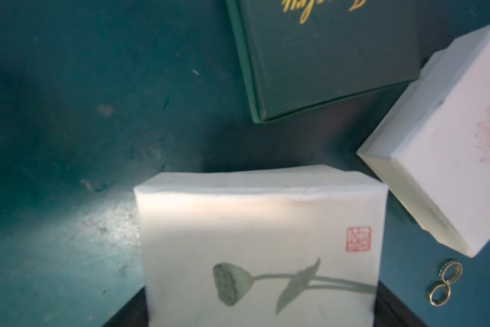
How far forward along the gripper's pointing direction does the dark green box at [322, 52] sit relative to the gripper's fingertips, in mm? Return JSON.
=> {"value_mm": 40}
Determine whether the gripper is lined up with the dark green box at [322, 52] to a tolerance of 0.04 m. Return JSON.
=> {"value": false}
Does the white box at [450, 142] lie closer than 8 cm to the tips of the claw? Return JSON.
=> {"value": false}
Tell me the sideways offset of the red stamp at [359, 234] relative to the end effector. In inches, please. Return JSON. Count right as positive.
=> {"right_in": 1.4}
